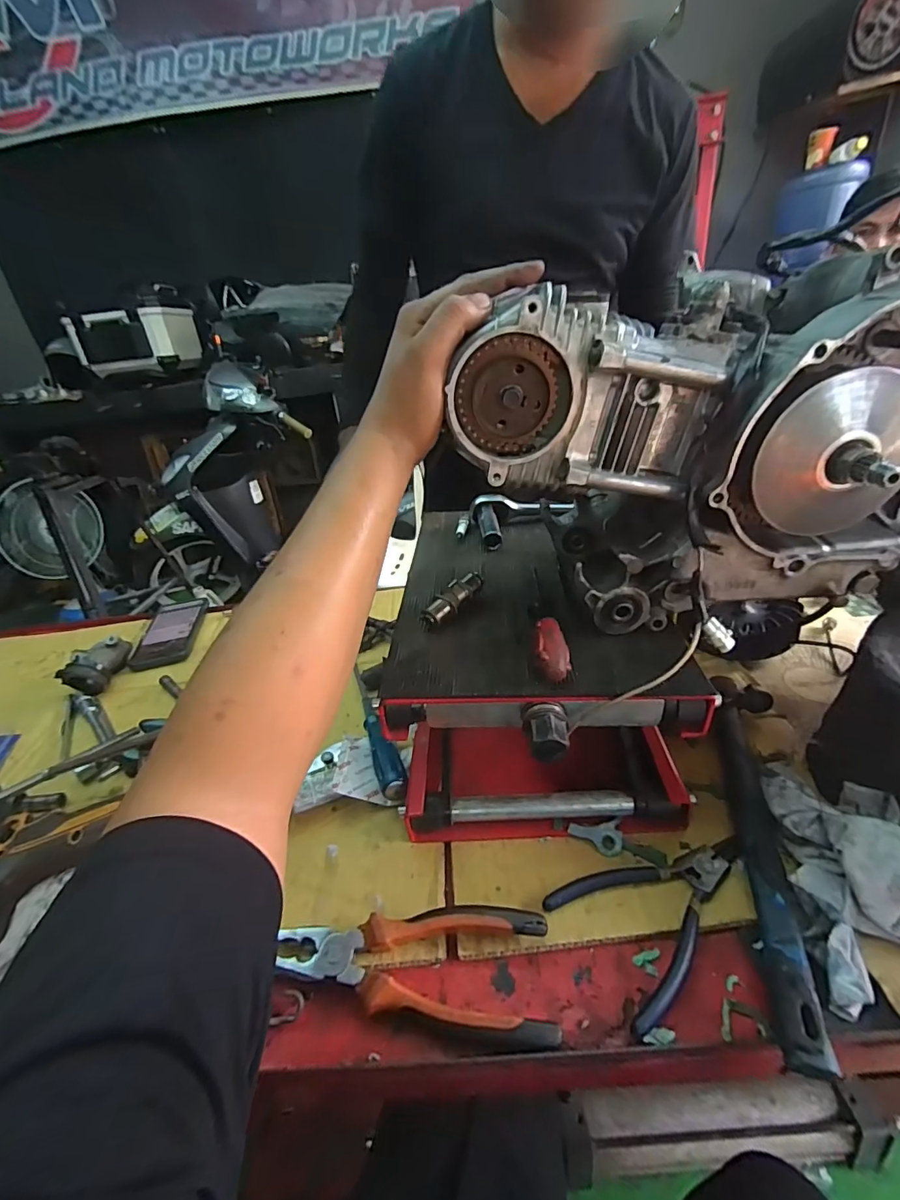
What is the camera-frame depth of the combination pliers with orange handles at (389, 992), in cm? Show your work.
Edges: (294, 978), (550, 1021)
Physical size parallel to the image plane ≈ 17.8 cm
Size in pixels = √((550 - 294)² + (1021 - 978)²) = 260 px
Focal length ≈ 490 px
Depth = focal length · physical size / size in pixels = 490 · 17.8 / 260 = 33.5 cm
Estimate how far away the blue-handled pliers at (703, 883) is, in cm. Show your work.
Edges: (730, 837), (636, 1041)
Physical size parallel to the image plane ≈ 16.1 cm
Size in pixels = √((730 - 636)² + (1041 - 837)²) = 225 px
Depth = focal length · physical size / size in pixels = 490 · 16.1 / 225 = 35.1 cm
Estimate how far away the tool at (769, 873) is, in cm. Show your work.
Edges: (717, 711), (814, 1078)
Physical size parallel to the image plane ≈ 28.3 cm
Size in pixels = √((814 - 717)² + (1078 - 711)²) = 380 px
Depth = focal length · physical size / size in pixels = 490 · 28.3 / 380 = 36.5 cm
